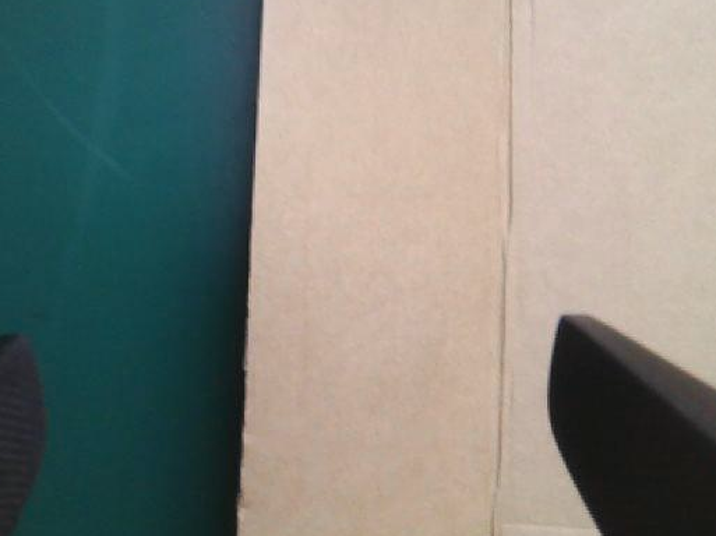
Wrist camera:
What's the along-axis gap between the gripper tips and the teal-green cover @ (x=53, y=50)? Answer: about 0.183 metres
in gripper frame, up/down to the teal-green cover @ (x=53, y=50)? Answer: up: 0.027 metres
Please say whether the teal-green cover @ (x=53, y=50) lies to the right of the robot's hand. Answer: no
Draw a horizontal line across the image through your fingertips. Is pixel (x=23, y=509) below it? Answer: yes
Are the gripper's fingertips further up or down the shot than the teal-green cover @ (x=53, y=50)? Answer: down
